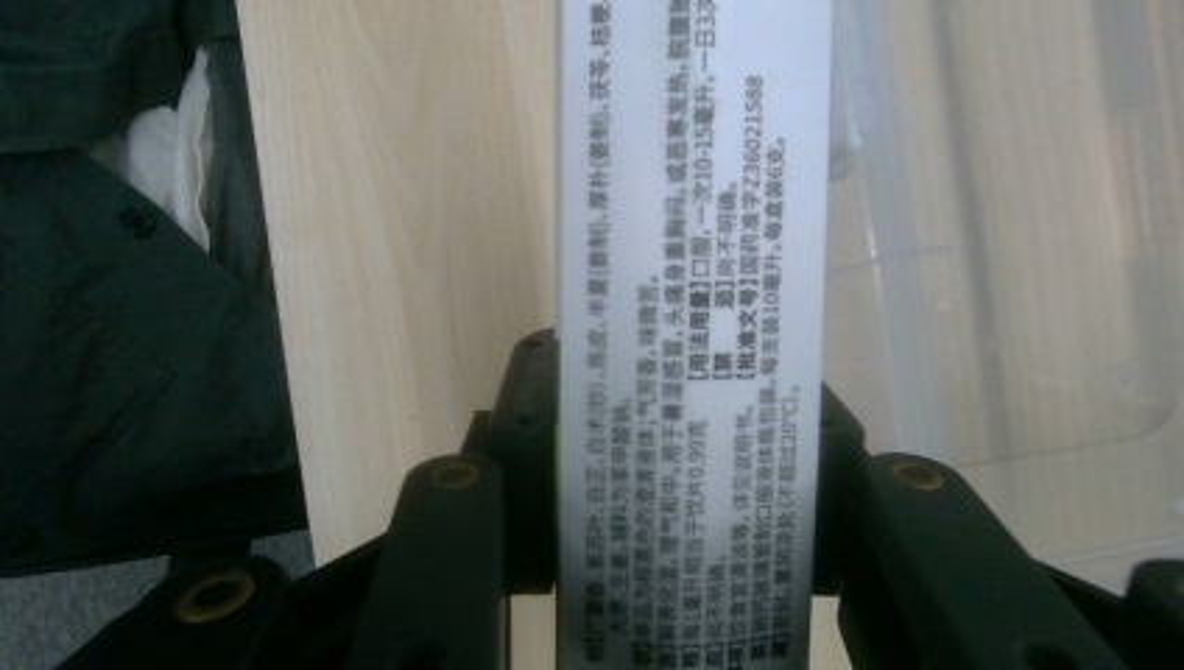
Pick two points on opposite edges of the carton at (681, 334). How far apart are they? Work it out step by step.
Real size ≈ 3.1 cm
Edge pixels: (557, 333), (822, 336)
Size in pixels = √((822 - 557)² + (336 - 333)²) = 265 px
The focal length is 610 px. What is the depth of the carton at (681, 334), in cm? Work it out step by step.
Distance = focal length · real size / size in pixels = 610 · 3.1 / 265 = 7.1 cm
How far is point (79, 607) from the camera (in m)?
0.864
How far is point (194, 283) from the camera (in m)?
0.322
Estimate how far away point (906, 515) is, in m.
0.067
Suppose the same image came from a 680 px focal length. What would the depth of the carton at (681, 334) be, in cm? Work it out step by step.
Distance = focal length · real size / size in pixels = 680 · 3.1 / 265 = 8.0 cm
